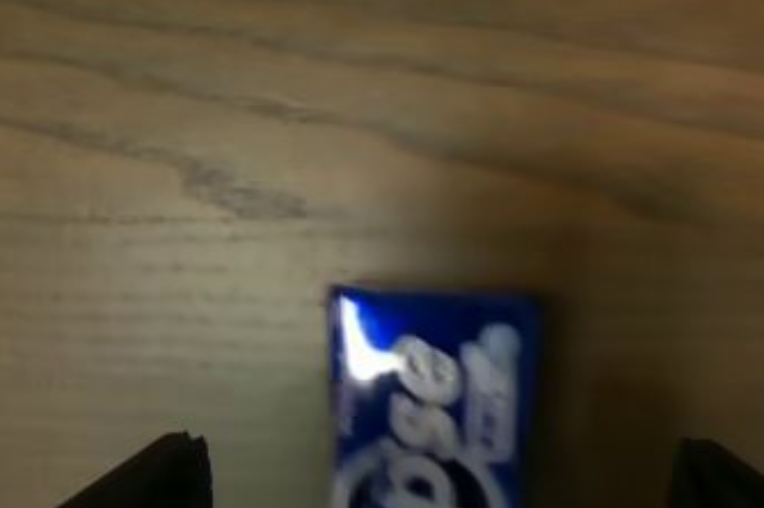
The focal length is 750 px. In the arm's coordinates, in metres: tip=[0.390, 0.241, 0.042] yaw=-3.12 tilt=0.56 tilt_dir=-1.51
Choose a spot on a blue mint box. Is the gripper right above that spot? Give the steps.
Blue mint box: at (435, 351)
Where the gripper would land: (455, 408)
Offset right in the image ~ -0.004 m
Offset up in the image ~ 0.009 m
Image right, in the arm's axes = (cos(yaw), sin(yaw)) = (cos(-3.12), sin(-3.12)) = (-1.000, -0.022)
Image up, in the arm's axes = (-sin(yaw), cos(yaw)) = (0.022, -1.000)
Move = offset right * image right + offset up * image up = -0.004 * (-1.000, -0.022) + 0.009 * (0.022, -1.000) = (0.004, -0.009) m
Goal = tip + move = (0.390, 0.241) + (0.004, -0.009) = (0.394, 0.232) m
Distance to move = sqrt(0.004**2 + (-0.009)**2) = 0.010 m
Lined up (within 0.02 m)? 0.010 < 0.02, so yes
